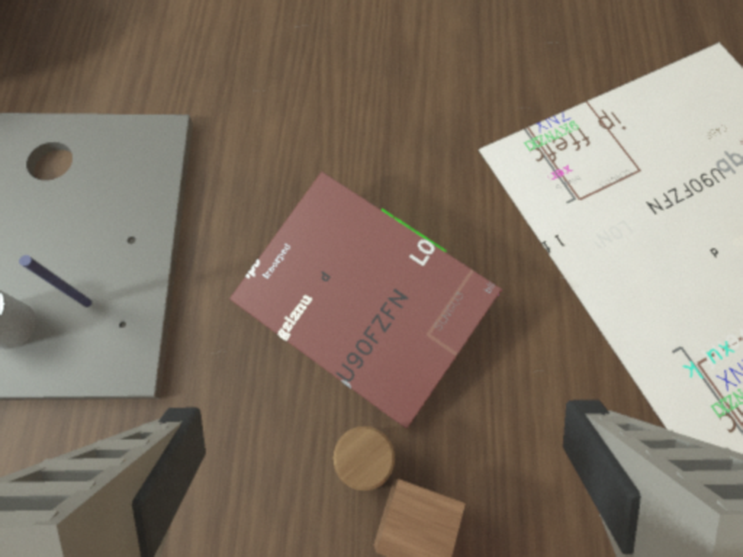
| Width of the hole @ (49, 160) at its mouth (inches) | 1.1 |
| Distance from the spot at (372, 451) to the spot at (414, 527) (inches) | 1.5 |
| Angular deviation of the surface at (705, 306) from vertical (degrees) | 90 |
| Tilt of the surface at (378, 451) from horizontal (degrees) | 0 |
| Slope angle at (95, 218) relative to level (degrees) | 0 |
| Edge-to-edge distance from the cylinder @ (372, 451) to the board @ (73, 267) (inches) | 4.0 |
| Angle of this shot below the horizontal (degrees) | 69 |
